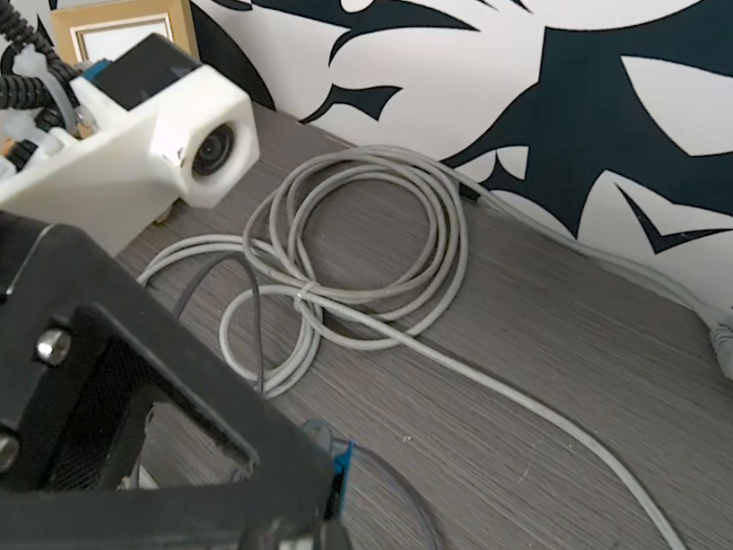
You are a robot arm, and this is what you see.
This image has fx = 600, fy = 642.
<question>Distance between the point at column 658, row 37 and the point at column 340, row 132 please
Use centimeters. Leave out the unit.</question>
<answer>36.6</answer>
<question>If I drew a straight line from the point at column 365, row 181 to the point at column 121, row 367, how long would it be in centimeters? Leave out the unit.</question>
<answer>45.6</answer>
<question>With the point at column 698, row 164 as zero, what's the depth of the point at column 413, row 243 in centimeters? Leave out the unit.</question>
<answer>7.7</answer>
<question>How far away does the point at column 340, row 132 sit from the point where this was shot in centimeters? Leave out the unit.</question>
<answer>69.6</answer>
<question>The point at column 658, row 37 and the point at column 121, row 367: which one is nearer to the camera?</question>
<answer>point at column 121, row 367</answer>
